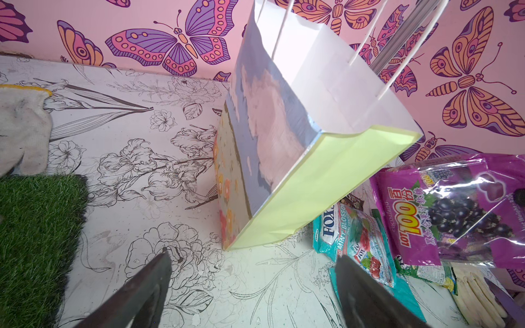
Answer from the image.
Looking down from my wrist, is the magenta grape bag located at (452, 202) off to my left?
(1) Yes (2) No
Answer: (2)
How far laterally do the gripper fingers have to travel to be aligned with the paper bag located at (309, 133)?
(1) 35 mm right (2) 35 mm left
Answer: (1)
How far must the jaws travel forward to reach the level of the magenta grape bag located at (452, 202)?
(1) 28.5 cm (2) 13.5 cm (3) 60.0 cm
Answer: (2)
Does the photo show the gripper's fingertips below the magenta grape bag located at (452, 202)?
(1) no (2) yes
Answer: (2)
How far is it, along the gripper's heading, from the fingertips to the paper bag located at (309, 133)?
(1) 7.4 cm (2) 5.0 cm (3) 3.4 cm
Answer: (2)
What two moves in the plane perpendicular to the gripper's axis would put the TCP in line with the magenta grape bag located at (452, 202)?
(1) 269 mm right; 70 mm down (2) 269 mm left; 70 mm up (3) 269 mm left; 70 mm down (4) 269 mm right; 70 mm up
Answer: (1)
